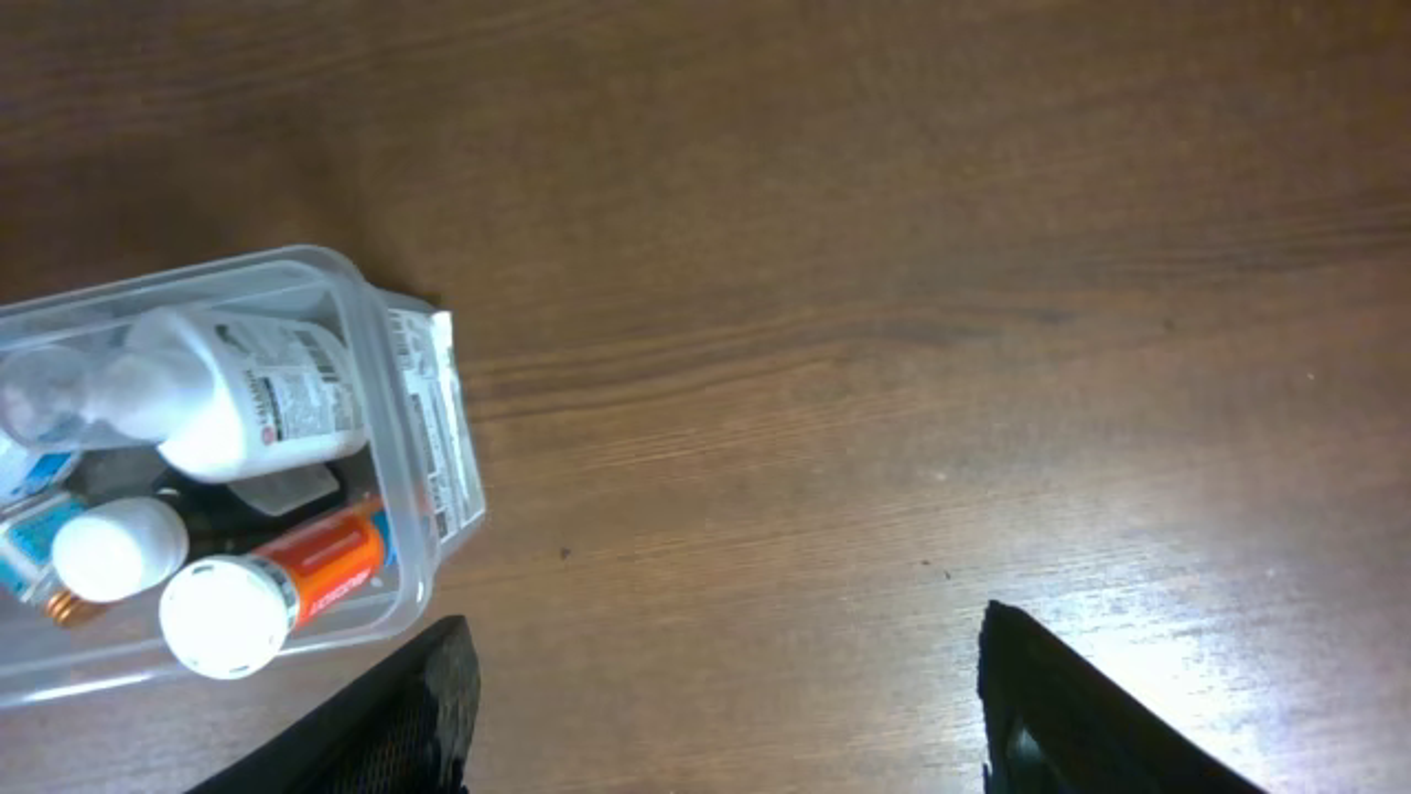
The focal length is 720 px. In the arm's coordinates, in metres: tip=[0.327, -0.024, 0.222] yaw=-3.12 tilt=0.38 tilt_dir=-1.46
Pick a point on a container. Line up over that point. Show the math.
Container: pixel (296, 283)
Going straight down, the gripper lands at: (721, 446)
Error right in the picture ≈ -0.142 m
Error up in the picture ≈ 0.065 m
Picture right, in the arm's axes = (cos(yaw), sin(yaw)) = (cos(-3.12), sin(-3.12)) = (-1.000, -0.022)
Picture up, in the arm's axes = (-sin(yaw), cos(yaw)) = (0.022, -1.000)
Move = error right × picture right + error up × picture up = -0.142 × (-1.000, -0.022) + 0.065 × (0.022, -1.000) = (0.143, -0.062) m
Target = tip + move = (0.327, -0.024) + (0.143, -0.062) = (0.470, -0.086) m
Length of the move = √(0.143² + (-0.062)²) = 0.156 m
Already lined up (within 0.02 m)? 0.156 ≥ 0.02, so no
